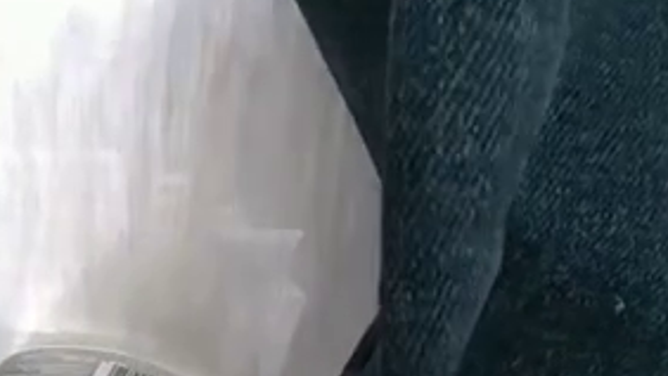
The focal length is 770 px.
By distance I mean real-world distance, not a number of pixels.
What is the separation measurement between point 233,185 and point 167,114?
0.076ft

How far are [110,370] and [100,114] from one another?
0.208 ft

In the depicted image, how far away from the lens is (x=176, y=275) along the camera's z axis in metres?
0.193

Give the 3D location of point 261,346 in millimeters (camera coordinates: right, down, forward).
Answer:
(-19, 41, 197)

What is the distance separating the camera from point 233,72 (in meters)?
0.187

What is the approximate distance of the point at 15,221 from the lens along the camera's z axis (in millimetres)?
190

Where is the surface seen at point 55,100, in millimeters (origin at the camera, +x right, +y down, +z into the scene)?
(-67, -21, 186)

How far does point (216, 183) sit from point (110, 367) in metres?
0.054

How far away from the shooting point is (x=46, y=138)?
0.187 metres

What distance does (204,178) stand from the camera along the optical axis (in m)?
0.190

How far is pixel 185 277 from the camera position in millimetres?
193

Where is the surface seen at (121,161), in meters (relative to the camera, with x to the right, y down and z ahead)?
(-0.052, -0.006, 0.189)

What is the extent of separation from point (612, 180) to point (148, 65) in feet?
0.360

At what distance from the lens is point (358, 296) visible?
0.646 ft

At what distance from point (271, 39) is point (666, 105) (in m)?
0.090

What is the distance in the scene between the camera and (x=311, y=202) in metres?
0.192

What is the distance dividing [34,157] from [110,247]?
0.093 feet

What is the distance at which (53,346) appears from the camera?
0.195 m
